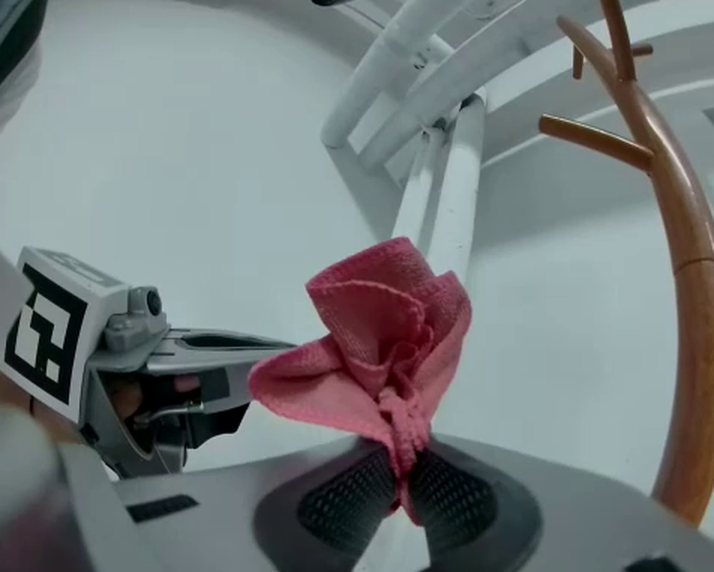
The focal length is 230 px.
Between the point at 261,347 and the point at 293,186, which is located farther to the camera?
the point at 293,186

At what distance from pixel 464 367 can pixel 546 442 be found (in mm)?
259

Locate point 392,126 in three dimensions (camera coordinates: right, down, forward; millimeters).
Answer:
(101, -565, 730)

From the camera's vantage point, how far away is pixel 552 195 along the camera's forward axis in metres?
0.426

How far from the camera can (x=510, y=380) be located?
14.42 inches

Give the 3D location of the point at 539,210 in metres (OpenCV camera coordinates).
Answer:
(0.442, -0.209, 0.450)

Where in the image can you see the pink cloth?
(380, 347)

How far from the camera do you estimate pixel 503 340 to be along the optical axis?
16.66 inches

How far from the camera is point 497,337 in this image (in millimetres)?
440

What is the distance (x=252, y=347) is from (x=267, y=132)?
36.38 inches

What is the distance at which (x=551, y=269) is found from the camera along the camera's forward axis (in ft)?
1.238

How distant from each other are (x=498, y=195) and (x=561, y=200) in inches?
8.44

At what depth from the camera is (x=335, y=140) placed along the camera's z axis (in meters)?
0.853

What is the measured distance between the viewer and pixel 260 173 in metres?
0.759

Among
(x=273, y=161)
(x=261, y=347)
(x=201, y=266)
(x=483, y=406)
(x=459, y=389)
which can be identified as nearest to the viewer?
(x=261, y=347)

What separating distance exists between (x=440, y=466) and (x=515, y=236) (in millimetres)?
607

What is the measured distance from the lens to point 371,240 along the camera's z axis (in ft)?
2.925

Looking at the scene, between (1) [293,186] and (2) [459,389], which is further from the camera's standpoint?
(1) [293,186]
